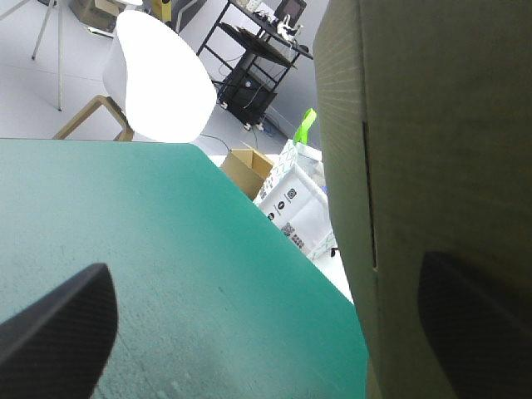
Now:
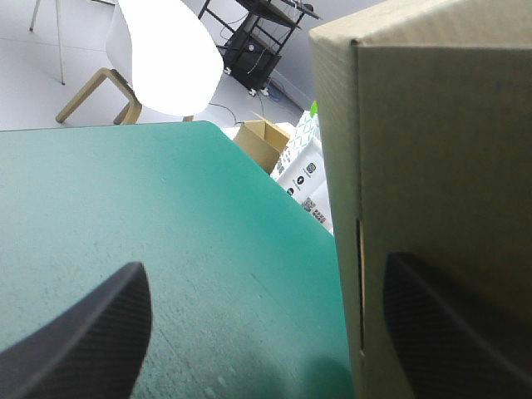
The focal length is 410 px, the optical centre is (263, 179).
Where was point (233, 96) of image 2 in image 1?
[227, 129]
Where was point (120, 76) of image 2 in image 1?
[115, 103]
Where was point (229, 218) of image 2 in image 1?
[202, 234]
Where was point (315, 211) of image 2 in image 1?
[294, 236]
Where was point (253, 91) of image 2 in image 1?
[248, 126]
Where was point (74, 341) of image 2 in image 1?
on the gripper
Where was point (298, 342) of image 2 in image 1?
[260, 355]
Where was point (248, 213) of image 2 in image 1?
[223, 231]
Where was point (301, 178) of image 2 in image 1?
[282, 203]
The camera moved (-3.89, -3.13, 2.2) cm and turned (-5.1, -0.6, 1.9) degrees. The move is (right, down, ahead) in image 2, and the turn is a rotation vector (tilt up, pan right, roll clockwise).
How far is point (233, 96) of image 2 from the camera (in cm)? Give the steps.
Match in image 1: (227, 129)
Lens distortion: small
Without the rotation = (227, 129) rotated by (5.1, 0.6, -1.9) degrees = (229, 93)
Disparity in x = 229 − 233 = -4 px, too small to triangulate
Depth by eye ≈ 405.8 cm
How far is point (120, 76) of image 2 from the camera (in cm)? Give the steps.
Match in image 1: (115, 103)
Lens distortion: small
Without the rotation = (115, 103) rotated by (5.1, 0.6, -1.9) degrees = (114, 70)
Disparity in x = 114 − 120 = -6 px, too small to triangulate
Depth by eye ≈ 183.3 cm
